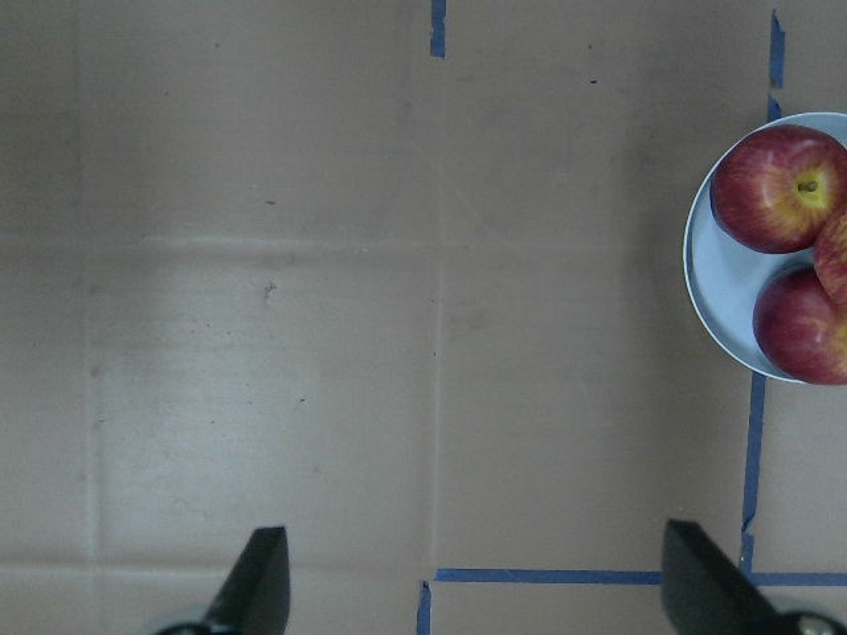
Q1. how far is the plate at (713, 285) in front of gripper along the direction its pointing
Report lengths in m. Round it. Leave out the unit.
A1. 0.28

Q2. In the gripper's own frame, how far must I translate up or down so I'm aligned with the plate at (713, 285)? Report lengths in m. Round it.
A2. up by 0.05

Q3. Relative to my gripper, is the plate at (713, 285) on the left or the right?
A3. right

